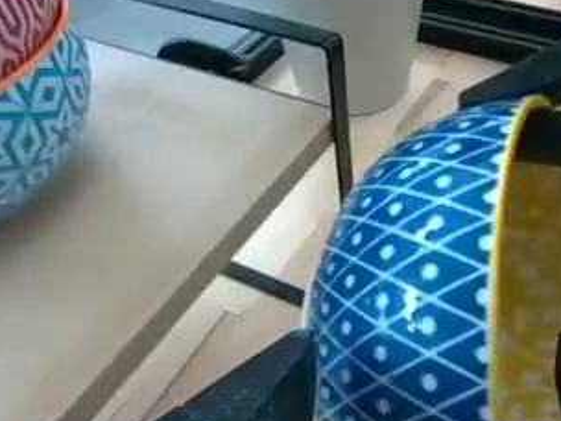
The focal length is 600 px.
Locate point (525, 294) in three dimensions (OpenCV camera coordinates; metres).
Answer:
(0.073, 0.025, 0.169)

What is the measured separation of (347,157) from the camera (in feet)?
0.864

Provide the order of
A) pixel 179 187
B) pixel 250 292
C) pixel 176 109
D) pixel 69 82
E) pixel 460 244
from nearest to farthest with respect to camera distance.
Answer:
1. pixel 460 244
2. pixel 69 82
3. pixel 179 187
4. pixel 176 109
5. pixel 250 292

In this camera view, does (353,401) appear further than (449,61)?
No

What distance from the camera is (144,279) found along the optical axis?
197mm

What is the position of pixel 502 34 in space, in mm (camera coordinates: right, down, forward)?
(202, -161, 529)

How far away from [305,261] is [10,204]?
216 mm

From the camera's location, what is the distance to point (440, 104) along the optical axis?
494mm

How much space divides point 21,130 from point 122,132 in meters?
0.073

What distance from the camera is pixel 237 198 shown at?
219mm

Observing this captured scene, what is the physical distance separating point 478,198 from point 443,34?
0.486 meters

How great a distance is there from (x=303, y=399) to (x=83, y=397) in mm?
99

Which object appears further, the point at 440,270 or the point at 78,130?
the point at 78,130

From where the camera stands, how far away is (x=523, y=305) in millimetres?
169

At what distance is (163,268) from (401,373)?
0.114 metres

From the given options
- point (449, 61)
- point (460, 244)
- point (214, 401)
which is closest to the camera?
point (214, 401)

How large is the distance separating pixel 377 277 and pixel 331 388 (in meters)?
0.024

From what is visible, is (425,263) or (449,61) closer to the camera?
(425,263)

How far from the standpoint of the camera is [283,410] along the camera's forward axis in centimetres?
8.3

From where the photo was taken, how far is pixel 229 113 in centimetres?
25.7

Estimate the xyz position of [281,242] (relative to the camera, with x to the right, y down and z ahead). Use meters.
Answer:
(0.002, 0.022, 0.404)

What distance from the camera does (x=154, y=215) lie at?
0.716ft

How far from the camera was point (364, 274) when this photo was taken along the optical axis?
11.4cm
